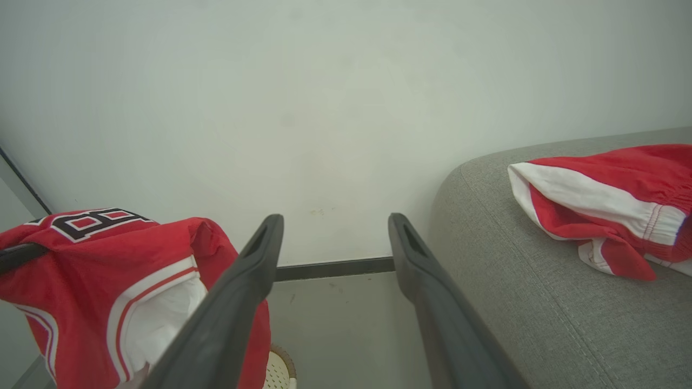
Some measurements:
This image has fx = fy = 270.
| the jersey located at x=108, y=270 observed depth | 0.197 m |
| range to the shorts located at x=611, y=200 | 0.194 m |
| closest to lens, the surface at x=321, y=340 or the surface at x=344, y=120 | The surface at x=344, y=120 |
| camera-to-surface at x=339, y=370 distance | 0.525 m |
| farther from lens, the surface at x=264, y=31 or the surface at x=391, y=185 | The surface at x=391, y=185 |
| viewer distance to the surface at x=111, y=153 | 0.537 m |
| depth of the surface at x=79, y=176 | 0.570 m |
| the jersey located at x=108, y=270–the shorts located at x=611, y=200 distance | 0.397 m |
